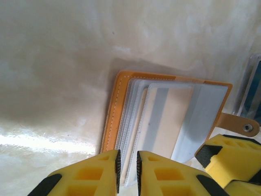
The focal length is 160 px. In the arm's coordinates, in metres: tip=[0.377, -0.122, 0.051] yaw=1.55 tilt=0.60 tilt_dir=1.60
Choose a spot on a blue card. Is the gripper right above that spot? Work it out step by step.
Blue card: at (252, 87)
Where the gripper would land: (104, 131)
Offset right in the picture ≈ 0.215 m
Offset up in the picture ≈ -0.005 m (measured in the arm's xy plane; from this camera angle, the point appears above the landing spot)
Picture right, in the arm's axes = (cos(yaw), sin(yaw)) = (cos(1.55), sin(1.55)) = (0.021, 1.000)
Picture up, in the arm's axes = (-sin(yaw), cos(yaw)) = (-1.000, 0.021)
Move = offset right · picture right + offset up · picture up = 0.215 · (0.021, 1.000) + (-0.005) · (-1.000, 0.021) = (0.010, 0.215) m
Goal = tip + move = (0.377, -0.122) + (0.010, 0.215) = (0.387, 0.093) m
Length of the move = √(0.010² + 0.215²) = 0.215 m
Lined up (within 0.02 m)? 0.215 ≥ 0.02, so no
